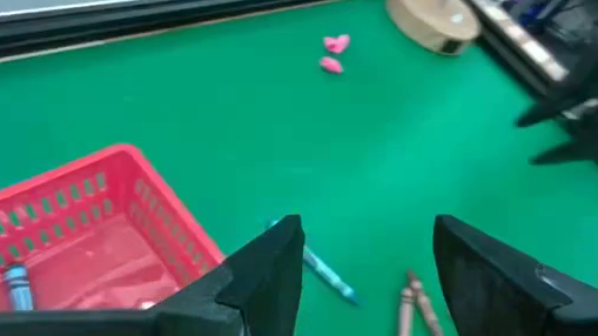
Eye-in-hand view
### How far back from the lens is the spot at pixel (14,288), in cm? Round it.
21

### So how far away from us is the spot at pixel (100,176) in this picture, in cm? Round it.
22

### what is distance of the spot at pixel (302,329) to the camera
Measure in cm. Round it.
26

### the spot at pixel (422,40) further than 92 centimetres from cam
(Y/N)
N

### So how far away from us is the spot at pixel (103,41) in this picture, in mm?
331

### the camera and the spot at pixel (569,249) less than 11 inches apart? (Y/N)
N

